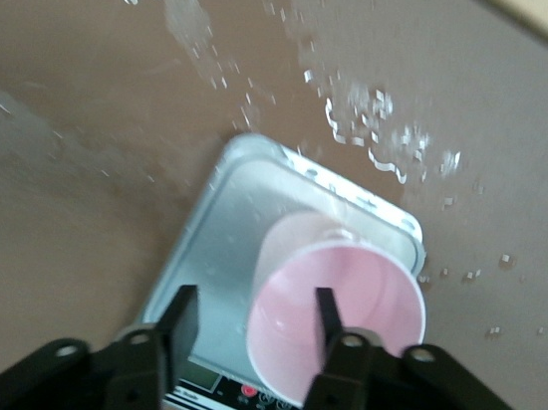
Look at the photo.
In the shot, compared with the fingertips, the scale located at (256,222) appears higher.
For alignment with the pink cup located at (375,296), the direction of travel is right.
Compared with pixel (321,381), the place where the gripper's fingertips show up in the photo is higher.
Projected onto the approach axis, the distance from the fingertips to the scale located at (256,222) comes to 70 mm.
